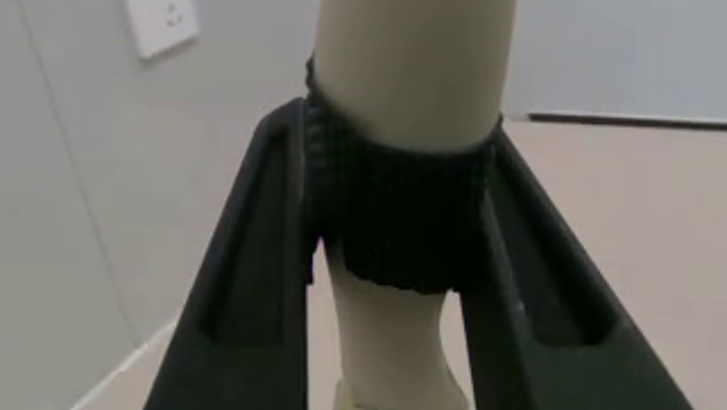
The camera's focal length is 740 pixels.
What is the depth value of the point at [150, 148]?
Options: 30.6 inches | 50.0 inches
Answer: 30.6 inches
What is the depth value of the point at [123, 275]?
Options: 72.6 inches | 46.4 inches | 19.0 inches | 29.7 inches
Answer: 29.7 inches
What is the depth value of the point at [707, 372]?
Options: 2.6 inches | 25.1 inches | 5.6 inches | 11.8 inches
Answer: 25.1 inches
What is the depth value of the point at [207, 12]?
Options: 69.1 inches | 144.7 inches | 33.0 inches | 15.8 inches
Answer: 33.0 inches
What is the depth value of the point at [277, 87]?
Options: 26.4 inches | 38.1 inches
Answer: 38.1 inches
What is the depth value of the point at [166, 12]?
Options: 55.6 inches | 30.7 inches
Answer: 30.7 inches
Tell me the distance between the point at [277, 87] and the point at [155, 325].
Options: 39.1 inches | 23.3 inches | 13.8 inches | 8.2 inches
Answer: 13.8 inches
